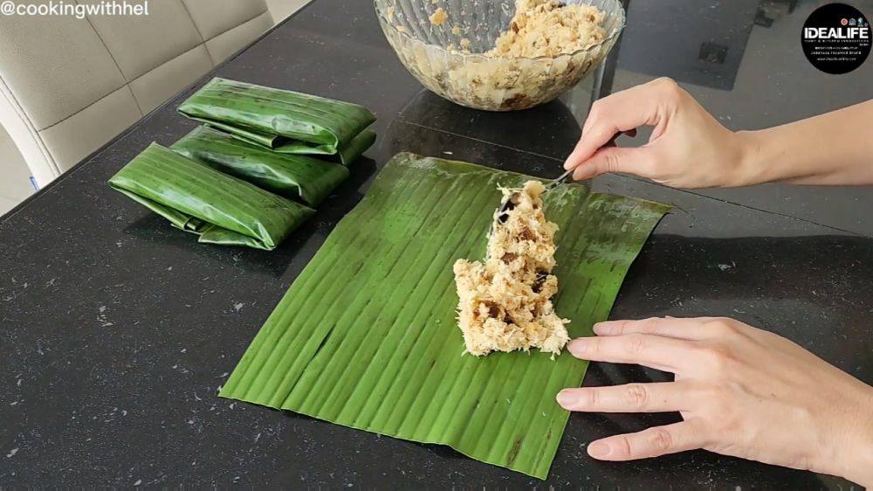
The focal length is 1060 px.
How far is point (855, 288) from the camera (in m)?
0.829
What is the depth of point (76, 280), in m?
0.834
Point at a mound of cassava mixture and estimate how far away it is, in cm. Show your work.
Location: (512, 284)
Edge pixels: (502, 350), (530, 181)
Span in the image = √((530 - 502)² + (350 - 181)²) = 171 px
Real span ≈ 13.0 cm
Depth = focal length · real span / span in the image = 1060 · 13.0 / 171 = 80.6 cm
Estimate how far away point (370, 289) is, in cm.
82.6
